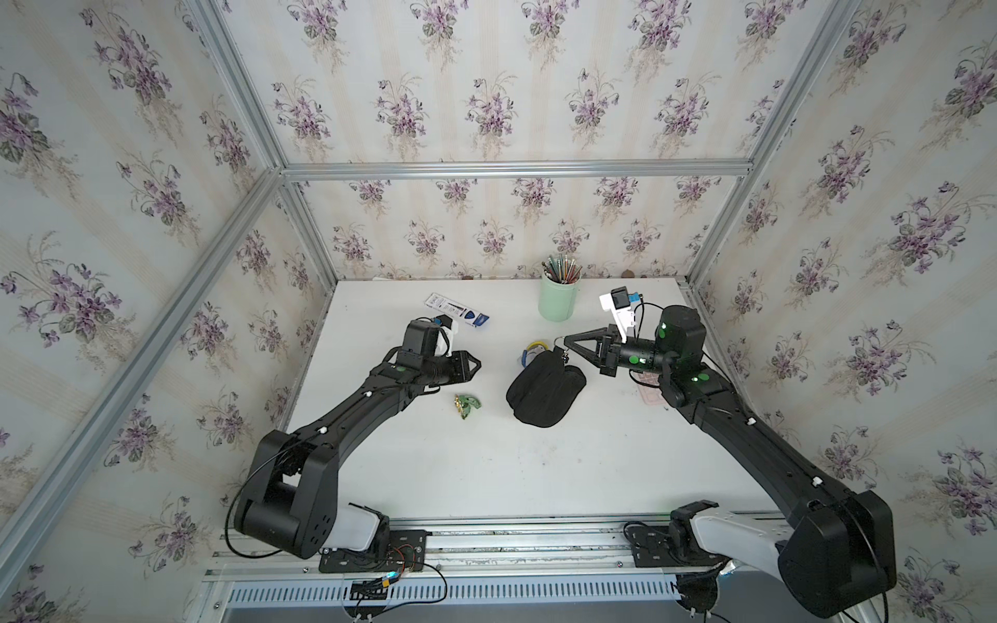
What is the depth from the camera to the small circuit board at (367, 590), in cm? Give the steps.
Opposite edges: (348, 591), (386, 588)
Real span: about 7.2 cm
Span in the image = sqrt((386 - 348)^2 + (591 - 588)^2) = 38 px
Focal length: about 380 px
Depth = focal length * real span / span in the image = 380 * 7.2 / 38 = 72.0 cm
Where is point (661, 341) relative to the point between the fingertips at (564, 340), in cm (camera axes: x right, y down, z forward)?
14.0, -0.5, -9.8
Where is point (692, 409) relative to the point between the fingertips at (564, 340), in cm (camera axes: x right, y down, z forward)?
16.7, 9.2, -14.5
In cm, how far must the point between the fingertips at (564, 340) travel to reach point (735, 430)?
30.1
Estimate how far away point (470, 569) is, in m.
0.738
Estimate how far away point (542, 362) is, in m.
0.747
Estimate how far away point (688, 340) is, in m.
0.570
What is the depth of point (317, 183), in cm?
102.5
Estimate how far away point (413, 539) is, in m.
0.756
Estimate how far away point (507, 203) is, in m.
1.080
